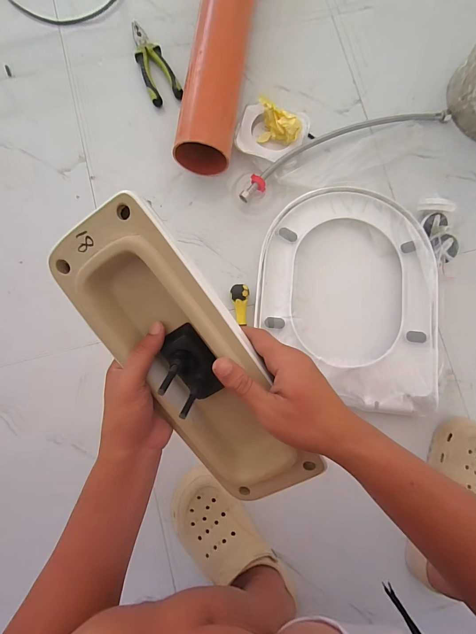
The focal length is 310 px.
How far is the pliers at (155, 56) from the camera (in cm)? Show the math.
Edge pixels: (132, 21), (180, 101)
Actual size across the line of sight ≈ 19.2 cm
Size in the image = √((180 - 132)² + (101 - 21)²) = 93 px
Distance from the camera = focal length · actual size / size in the image = 310 · 19.2 / 93 = 64.0 cm
